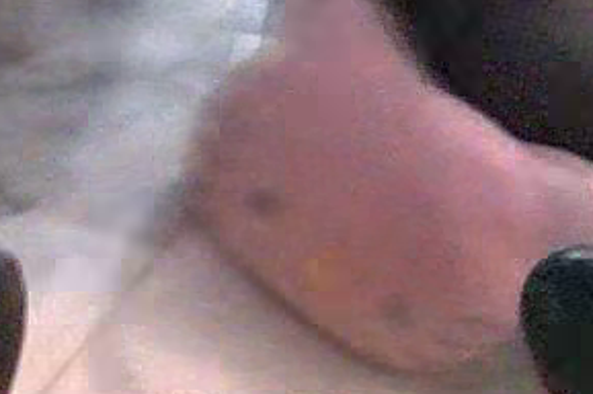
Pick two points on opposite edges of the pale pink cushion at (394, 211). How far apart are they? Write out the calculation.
Actual size ≈ 28.8 cm
Edge pixels: (311, 321), (472, 109)
Apparent size = √((472 − 311)² + (321 − 109)²) = 266 px
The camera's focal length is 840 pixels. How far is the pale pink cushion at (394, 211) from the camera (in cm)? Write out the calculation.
Depth = focal length × actual size / apparent size = 840 × 28.8 / 266 = 90.9 cm
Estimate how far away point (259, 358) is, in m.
0.91
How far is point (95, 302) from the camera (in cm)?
86.9
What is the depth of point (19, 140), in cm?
94.2
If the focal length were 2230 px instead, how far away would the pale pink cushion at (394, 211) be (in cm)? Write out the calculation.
Depth = focal length × actual size / apparent size = 2230 × 28.8 / 266 = 241.4 cm
